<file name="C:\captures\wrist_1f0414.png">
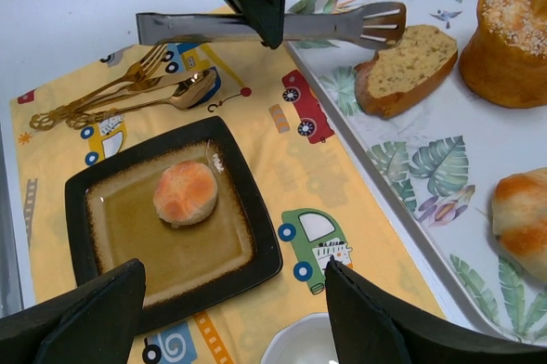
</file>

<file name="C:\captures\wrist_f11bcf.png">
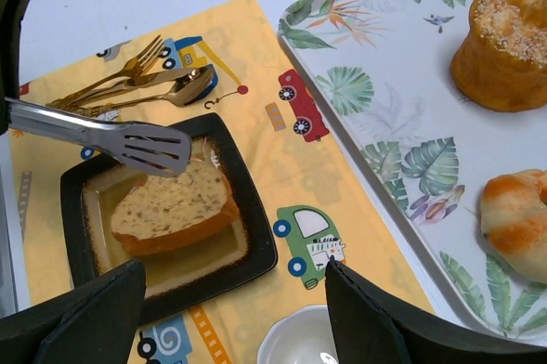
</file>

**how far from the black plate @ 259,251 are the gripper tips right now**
~19.1 cm

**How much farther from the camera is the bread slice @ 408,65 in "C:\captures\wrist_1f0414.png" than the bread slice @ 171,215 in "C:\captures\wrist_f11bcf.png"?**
7.4 cm

